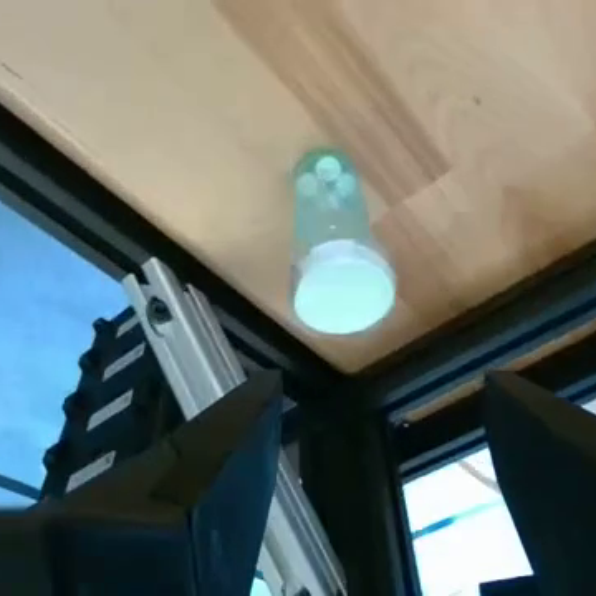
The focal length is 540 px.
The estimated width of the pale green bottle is 0.023 meters.
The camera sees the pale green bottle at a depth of 0.127 meters.
